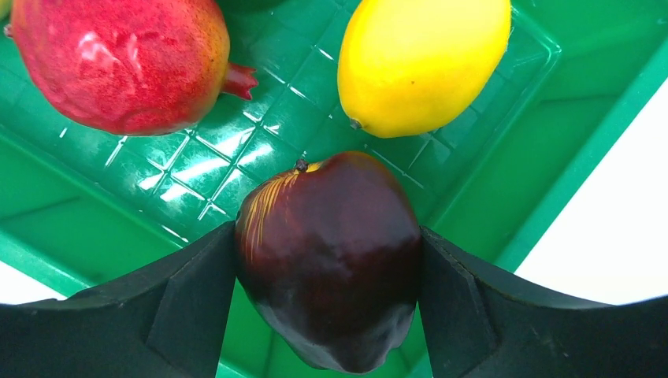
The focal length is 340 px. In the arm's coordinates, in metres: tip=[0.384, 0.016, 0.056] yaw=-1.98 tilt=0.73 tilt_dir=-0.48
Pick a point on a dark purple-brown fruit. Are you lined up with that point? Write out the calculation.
Dark purple-brown fruit: at (331, 252)
Spot straight below the gripper: (324, 230)
Offset right in the picture: about 0.000 m
Offset up in the picture: about 0.004 m
Picture right, in the arm's axes = (cos(yaw), sin(yaw)) = (cos(-1.98), sin(-1.98)) = (-0.398, -0.917)
Picture up, in the arm's axes = (-sin(yaw), cos(yaw)) = (0.917, -0.398)
Move = offset right * picture right + offset up * picture up = 0.000 * (-0.398, -0.917) + 0.004 * (0.917, -0.398) = (0.004, -0.002) m
New position = tip + move = (0.384, 0.016) + (0.004, -0.002) = (0.388, 0.014) m
Length of the move = sqrt(0.004^2 + (-0.002)^2) = 0.004 m
Lined up (within 0.02 m)? 0.004 < 0.02, so yes
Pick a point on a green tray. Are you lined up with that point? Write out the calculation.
Green tray: at (551, 142)
Spot straight below the gripper: (324, 230)
Offset right in the picture: about 0.109 m
Offset up in the picture: about 0.038 m
Picture right, in the arm's axes = (cos(yaw), sin(yaw)) = (cos(-1.98), sin(-1.98)) = (-0.398, -0.917)
Picture up, in the arm's axes = (-sin(yaw), cos(yaw)) = (0.917, -0.398)
Move = offset right * picture right + offset up * picture up = 0.109 * (-0.398, -0.917) + 0.038 * (0.917, -0.398) = (-0.009, -0.115) m
New position = tip + move = (0.384, 0.016) + (-0.009, -0.115) = (0.375, -0.099) m
Length of the move = sqrt((-0.009)^2 + (-0.115)^2) = 0.115 m
Lined up (within 0.02 m)? 0.115 >= 0.02, so no
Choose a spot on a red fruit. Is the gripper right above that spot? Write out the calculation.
Red fruit: at (118, 63)
Spot straight below the gripper: (324, 230)
Offset right in the picture: about -0.070 m
Offset up in the picture: about 0.064 m
Picture right, in the arm's axes = (cos(yaw), sin(yaw)) = (cos(-1.98), sin(-1.98)) = (-0.398, -0.917)
Picture up, in the arm's axes = (-sin(yaw), cos(yaw)) = (0.917, -0.398)
Move = offset right * picture right + offset up * picture up = -0.070 * (-0.398, -0.917) + 0.064 * (0.917, -0.398) = (0.087, 0.039) m
New position = tip + move = (0.384, 0.016) + (0.087, 0.039) = (0.471, 0.055) m
Length of the move = sqrt(0.087^2 + 0.039^2) = 0.095 m
Lined up (within 0.02 m)? 0.095 >= 0.02, so no
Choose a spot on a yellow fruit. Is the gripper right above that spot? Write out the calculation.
Yellow fruit: at (421, 59)
Spot straight below the gripper: (324, 230)
Offset right in the picture: about 0.036 m
Offset up in the picture: about 0.069 m
Picture right, in the arm's axes = (cos(yaw), sin(yaw)) = (cos(-1.98), sin(-1.98)) = (-0.398, -0.917)
Picture up, in the arm's axes = (-sin(yaw), cos(yaw)) = (0.917, -0.398)
Move = offset right * picture right + offset up * picture up = 0.036 * (-0.398, -0.917) + 0.069 * (0.917, -0.398) = (0.049, -0.060) m
New position = tip + move = (0.384, 0.016) + (0.049, -0.060) = (0.433, -0.044) m
Length of the move = sqrt(0.049^2 + (-0.060)^2) = 0.077 m
Lined up (within 0.02 m)? 0.077 >= 0.02, so no
